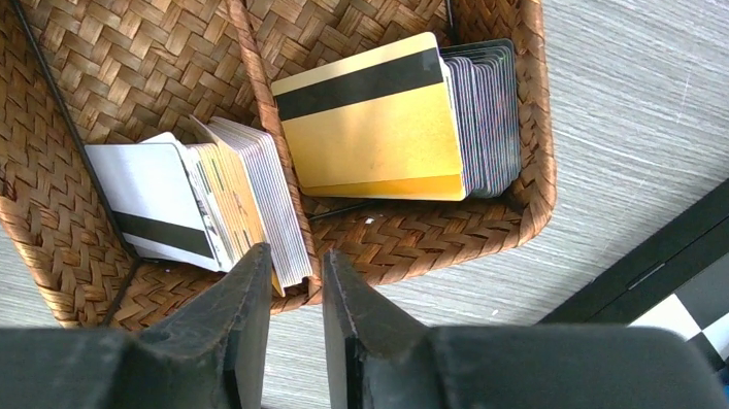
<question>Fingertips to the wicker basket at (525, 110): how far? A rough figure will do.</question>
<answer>10 centimetres, roughly.</answer>
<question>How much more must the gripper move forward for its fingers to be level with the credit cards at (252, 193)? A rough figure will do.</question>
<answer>It's 2 centimetres.</answer>
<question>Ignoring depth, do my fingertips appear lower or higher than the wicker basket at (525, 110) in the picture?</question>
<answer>The fingertips are lower in the picture.</answer>
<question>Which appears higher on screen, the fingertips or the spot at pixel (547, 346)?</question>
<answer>The fingertips are higher in the photo.</answer>
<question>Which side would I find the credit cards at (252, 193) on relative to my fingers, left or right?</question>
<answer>Left, as far as I can tell.</answer>
